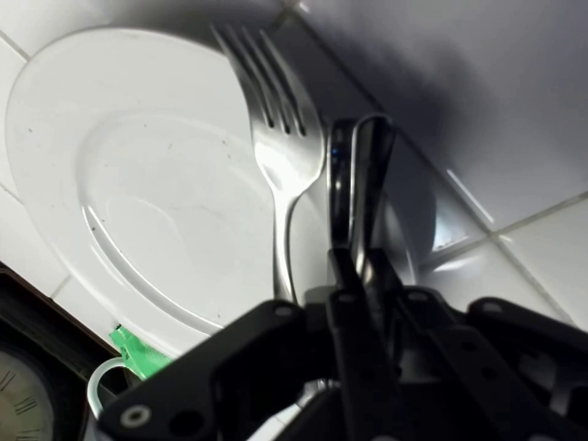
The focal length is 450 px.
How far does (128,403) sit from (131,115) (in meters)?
0.128

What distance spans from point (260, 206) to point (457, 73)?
3.69 inches

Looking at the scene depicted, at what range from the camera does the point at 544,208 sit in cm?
15.7

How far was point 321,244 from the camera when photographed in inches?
7.28

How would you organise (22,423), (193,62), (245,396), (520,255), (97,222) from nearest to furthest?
(245,396), (193,62), (520,255), (97,222), (22,423)

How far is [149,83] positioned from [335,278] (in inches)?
3.83

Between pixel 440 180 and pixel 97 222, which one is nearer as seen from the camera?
pixel 440 180

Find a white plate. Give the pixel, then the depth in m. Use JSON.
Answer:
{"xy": [45, 116], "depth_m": 0.197}

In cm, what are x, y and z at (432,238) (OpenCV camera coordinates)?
(5.5, 0.7, 18.2)

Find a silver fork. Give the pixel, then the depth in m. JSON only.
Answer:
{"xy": [289, 162], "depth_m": 0.156}

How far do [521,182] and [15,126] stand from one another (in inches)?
8.64

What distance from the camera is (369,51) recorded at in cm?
14.6

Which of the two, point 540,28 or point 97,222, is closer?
point 540,28

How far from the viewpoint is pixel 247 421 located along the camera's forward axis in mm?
107

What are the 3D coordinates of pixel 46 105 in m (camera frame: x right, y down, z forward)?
(-0.107, -0.050, 0.191)

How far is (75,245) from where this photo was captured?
26.7 cm

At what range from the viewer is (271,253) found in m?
0.212

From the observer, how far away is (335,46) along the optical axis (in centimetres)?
14.9

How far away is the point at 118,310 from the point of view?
29.5 centimetres

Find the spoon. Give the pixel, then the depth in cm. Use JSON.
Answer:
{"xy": [355, 171], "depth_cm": 14.3}
